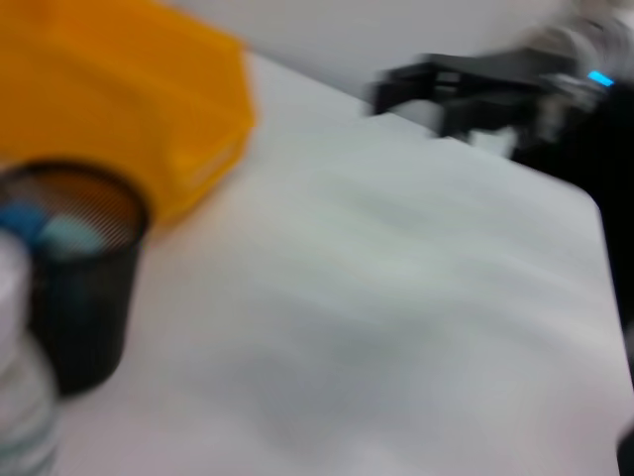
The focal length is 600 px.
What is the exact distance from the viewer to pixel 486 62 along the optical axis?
0.37 metres

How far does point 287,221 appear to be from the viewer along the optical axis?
547 mm

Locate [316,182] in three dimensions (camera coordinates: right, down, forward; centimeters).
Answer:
(0.7, -5.8, 61.3)

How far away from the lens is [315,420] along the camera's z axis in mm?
382

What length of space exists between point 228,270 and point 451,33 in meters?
0.49

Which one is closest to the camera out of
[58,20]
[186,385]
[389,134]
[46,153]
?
[186,385]

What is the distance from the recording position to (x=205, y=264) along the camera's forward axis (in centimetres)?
47.4

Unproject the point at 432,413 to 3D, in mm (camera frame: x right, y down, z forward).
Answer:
(83, 117, 410)

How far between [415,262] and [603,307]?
181 mm

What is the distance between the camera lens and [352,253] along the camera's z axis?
53.2 cm

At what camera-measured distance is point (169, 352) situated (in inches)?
15.67

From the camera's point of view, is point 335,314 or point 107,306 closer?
point 107,306

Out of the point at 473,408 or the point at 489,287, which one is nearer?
the point at 473,408

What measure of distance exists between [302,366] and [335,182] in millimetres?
255

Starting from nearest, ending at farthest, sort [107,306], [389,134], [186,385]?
[107,306], [186,385], [389,134]

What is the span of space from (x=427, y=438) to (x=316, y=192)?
10.99 inches

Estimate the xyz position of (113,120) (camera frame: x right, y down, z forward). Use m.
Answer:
(-0.133, -0.081, 0.412)

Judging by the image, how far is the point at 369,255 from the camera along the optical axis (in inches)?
21.10

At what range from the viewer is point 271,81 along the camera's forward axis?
786 mm

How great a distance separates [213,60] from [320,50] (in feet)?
1.13

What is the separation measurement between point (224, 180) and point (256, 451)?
0.29 meters

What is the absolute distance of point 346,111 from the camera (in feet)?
2.53

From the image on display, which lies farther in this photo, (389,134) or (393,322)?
(389,134)
